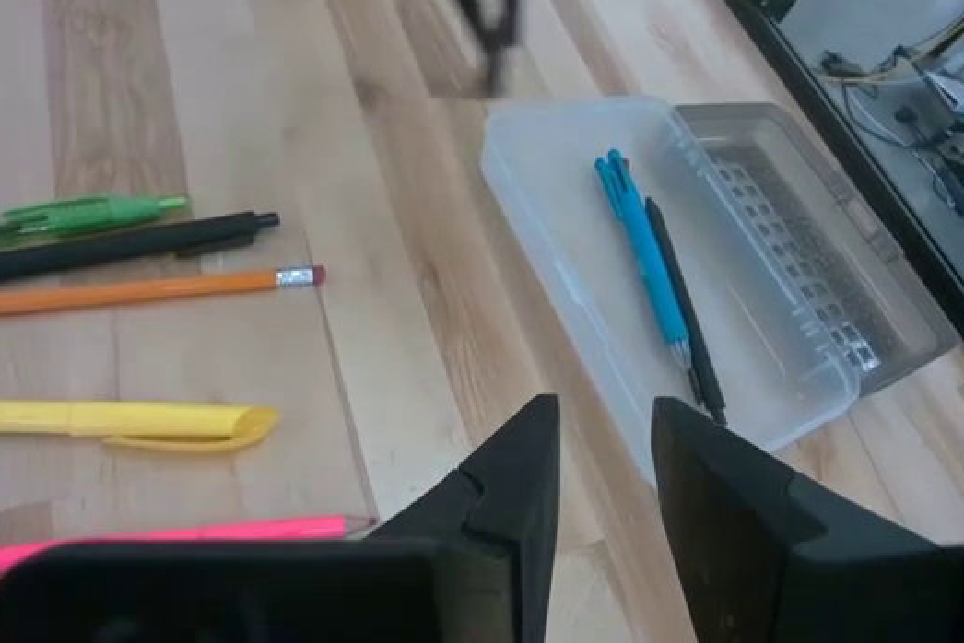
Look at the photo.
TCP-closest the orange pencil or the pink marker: the pink marker
